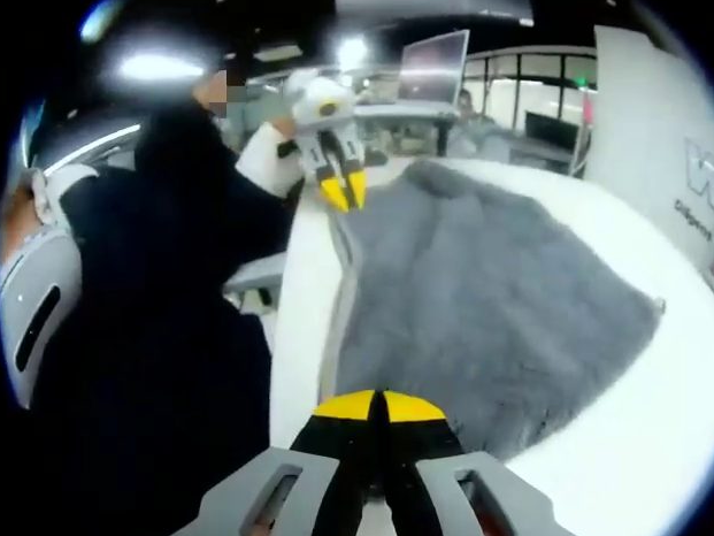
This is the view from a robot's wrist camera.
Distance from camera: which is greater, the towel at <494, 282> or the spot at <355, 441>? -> the towel at <494, 282>
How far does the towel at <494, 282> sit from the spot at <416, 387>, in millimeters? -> roughly 107 millimeters
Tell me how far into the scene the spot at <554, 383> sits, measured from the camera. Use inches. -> roughly 3.6 inches
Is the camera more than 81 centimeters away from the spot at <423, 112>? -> no
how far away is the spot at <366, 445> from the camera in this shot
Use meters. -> roughly 0.064 meters
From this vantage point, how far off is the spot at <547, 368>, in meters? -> roughly 0.101 meters
